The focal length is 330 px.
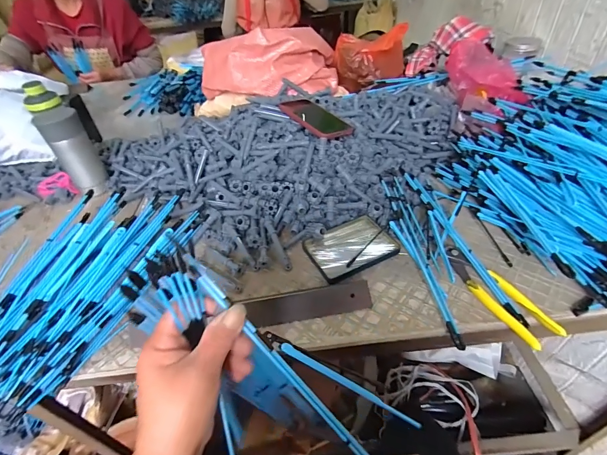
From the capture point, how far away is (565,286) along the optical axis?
16.81 inches

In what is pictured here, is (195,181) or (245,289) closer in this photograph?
(245,289)

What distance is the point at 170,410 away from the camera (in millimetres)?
222

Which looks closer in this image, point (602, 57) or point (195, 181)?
point (195, 181)

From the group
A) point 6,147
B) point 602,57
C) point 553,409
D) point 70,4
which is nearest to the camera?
point 602,57

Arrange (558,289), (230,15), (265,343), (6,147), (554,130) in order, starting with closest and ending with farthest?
(265,343) < (558,289) < (554,130) < (6,147) < (230,15)

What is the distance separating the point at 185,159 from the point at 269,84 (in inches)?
11.17

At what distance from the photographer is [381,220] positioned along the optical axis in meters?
0.54

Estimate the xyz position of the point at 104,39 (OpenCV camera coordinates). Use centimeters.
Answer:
(-87.8, -83.1, 145.1)

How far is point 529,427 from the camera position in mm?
945

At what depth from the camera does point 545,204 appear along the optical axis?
46.7 centimetres

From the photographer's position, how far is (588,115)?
52.1cm

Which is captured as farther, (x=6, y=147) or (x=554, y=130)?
(x=6, y=147)

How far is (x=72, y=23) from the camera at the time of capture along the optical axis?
140.5 centimetres

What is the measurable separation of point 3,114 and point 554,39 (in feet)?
4.60

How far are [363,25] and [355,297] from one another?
2477 millimetres

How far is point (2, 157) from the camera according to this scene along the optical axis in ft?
2.66

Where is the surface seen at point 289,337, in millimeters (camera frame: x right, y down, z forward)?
(-18, 139, 414)

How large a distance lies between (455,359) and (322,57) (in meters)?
0.97

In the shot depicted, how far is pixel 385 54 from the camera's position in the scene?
0.92 m

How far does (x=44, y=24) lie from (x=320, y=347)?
1.77 metres

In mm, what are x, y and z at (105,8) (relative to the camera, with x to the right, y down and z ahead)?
(-848, -937, 1405)

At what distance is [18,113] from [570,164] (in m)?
1.16
